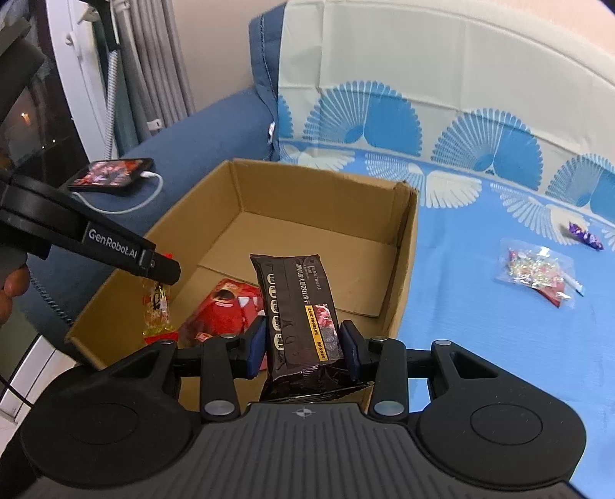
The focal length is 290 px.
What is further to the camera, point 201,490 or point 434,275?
point 434,275

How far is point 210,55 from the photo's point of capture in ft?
2.406

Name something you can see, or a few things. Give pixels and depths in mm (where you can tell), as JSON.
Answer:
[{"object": "blue bed cover", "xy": [481, 315], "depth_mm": 334}, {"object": "small purple sweet", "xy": [584, 237]}, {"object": "dark brown packet", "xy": [297, 307], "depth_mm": 133}]

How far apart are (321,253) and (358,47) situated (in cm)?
44.2

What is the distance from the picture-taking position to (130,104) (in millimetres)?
656

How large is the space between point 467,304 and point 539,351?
0.424 feet

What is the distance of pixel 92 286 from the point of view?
0.893ft

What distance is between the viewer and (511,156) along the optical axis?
0.473 metres

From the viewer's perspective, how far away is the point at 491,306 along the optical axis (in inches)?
13.40

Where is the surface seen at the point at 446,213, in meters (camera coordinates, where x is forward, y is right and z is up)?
(0.475, 0.252, 0.084)

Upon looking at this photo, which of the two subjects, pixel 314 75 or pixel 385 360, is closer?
pixel 385 360

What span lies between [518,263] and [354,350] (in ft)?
1.401

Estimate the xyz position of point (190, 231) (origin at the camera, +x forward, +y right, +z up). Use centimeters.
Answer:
(36.3, -15.7, 3.8)

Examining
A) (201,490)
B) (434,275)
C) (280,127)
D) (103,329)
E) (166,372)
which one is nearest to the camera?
(201,490)

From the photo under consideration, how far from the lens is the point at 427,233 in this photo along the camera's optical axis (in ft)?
1.466

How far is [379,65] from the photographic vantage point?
0.477m

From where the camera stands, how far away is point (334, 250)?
1.314ft

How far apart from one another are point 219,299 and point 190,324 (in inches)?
1.89
